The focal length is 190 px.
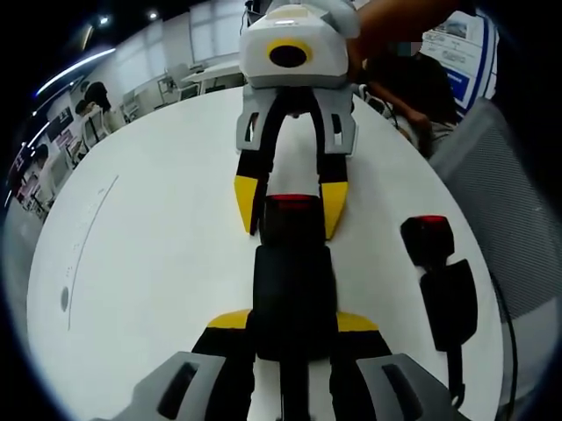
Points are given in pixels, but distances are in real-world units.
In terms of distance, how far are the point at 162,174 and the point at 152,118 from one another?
43.4cm

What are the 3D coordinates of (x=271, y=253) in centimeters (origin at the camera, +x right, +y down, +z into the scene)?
(-1.2, 1.9, 12.3)

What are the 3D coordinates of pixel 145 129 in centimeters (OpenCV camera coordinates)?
(-42.0, -27.8, 36.2)

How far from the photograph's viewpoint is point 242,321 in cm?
8.8

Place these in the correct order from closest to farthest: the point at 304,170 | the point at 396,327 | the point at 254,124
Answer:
the point at 396,327 → the point at 254,124 → the point at 304,170

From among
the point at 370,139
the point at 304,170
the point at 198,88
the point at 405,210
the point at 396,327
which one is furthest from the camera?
the point at 198,88

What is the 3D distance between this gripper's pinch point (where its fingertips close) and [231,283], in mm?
56

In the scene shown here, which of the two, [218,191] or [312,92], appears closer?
[312,92]

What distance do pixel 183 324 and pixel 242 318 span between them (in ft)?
0.23

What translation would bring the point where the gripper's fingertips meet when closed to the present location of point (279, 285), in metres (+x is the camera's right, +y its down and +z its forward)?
(-0.010, -0.022, -0.008)

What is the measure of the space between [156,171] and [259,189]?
20.7cm

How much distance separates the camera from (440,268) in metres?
0.12

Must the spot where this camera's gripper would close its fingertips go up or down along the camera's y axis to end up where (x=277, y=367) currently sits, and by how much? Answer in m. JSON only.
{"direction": "down", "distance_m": 0.040}

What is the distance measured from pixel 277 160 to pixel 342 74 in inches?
5.50

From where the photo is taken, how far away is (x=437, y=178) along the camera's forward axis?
0.22m

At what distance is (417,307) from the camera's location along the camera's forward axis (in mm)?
120

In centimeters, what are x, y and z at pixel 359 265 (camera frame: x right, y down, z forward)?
(5.8, 3.4, 14.6)

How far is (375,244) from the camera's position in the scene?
0.16 metres

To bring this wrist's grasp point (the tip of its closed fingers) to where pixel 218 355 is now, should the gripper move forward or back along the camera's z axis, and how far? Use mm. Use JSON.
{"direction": "back", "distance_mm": 57}

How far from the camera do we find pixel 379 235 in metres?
0.16

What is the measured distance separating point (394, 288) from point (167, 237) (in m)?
0.22

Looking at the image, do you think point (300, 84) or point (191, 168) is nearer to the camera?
point (300, 84)

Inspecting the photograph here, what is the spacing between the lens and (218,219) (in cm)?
17.2

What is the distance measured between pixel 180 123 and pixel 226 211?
34.1 cm

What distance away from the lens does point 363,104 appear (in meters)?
0.38

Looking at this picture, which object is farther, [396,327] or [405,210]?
[405,210]

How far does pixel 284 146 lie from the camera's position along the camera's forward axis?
24.5cm
